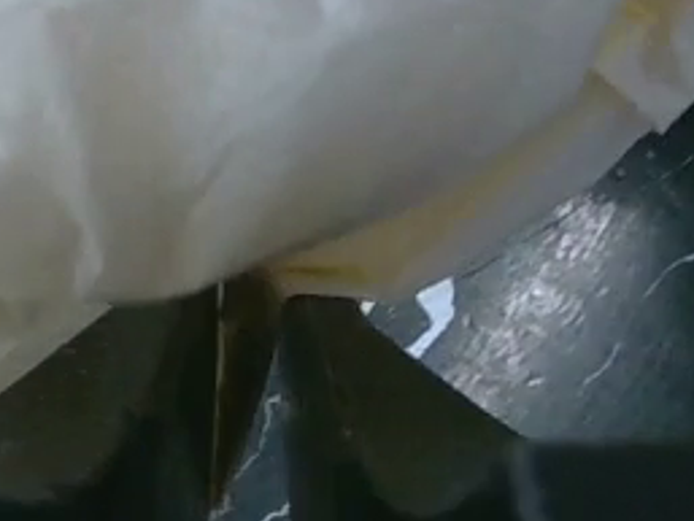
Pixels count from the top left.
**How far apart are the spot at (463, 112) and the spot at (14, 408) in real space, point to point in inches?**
1.9 in

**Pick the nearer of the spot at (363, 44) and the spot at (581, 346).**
the spot at (363, 44)

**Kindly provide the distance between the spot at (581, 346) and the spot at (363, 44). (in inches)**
9.3 in

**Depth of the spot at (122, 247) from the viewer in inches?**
3.8 in

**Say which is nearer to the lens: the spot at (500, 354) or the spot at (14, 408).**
the spot at (14, 408)

